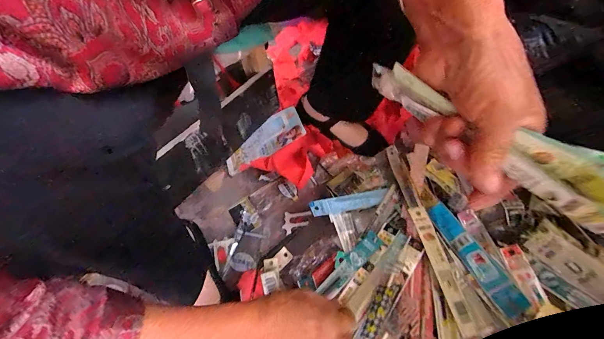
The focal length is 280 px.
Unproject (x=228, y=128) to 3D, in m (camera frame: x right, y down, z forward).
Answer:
(-0.133, -0.075, 0.505)

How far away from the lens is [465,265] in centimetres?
40.0

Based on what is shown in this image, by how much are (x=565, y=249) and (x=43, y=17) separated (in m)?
0.541

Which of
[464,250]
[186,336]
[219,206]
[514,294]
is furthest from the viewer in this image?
[219,206]

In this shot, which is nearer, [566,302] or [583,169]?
[583,169]

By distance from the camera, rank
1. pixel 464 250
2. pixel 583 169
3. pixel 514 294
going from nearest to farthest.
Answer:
1. pixel 583 169
2. pixel 514 294
3. pixel 464 250

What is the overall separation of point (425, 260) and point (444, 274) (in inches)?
1.21

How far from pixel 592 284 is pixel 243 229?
0.502m

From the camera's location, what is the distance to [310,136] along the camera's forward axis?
1.869 feet

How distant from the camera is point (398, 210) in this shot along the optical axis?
0.483 metres

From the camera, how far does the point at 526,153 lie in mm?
183

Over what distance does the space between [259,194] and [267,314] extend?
0.991 ft

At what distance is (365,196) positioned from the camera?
0.482 meters

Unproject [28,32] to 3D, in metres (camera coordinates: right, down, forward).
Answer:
(-0.097, -0.049, 0.100)

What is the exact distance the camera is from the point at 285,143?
560 millimetres

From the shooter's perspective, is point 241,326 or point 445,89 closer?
point 445,89

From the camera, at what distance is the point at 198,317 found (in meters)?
0.251

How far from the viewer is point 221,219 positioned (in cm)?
53.3

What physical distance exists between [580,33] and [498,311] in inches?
14.52

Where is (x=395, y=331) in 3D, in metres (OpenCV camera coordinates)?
(0.117, 0.203, 0.352)

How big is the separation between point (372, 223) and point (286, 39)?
0.571 meters

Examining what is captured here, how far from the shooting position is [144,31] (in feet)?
0.464

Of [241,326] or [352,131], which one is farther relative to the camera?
[352,131]
